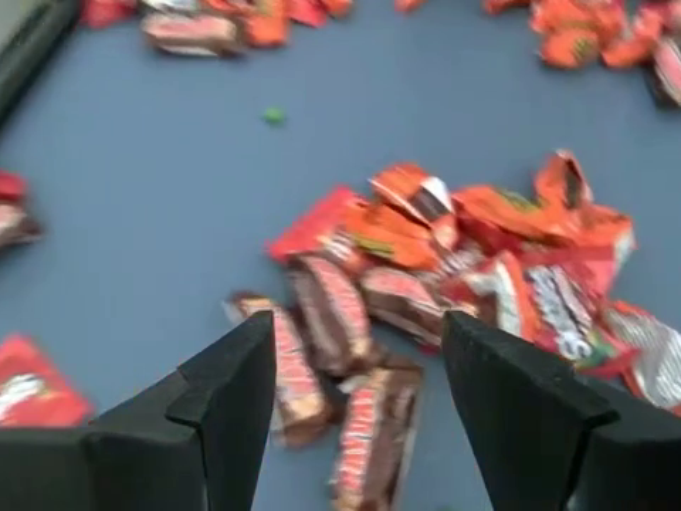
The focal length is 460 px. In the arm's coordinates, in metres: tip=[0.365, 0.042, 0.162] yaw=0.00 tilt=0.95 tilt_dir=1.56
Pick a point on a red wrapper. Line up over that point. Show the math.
Red wrapper: pixel (13, 392)
Going straight down, the gripper lands at: (338, 462)
Error right in the image ≈ -0.187 m
Error up in the image ≈ 0.040 m
Image right, in the arm's axes = (cos(yaw), sin(yaw)) = (cos(0.00), sin(0.00)) = (1.000, 0.000)
Image up, in the arm's axes = (-sin(yaw), cos(yaw)) = (0.000, 1.000)
Move = error right × image right + error up × image up = -0.187 × (1.000, 0.000) + 0.040 × (0.000, 1.000) = (-0.187, 0.040) m
Target = tip + move = (0.365, 0.042) + (-0.187, 0.040) = (0.178, 0.082) m
Length of the move = √((-0.187)² + 0.040²) = 0.191 m
Lined up to begin with (within 0.02 m)? 0.191 ≥ 0.02, so no
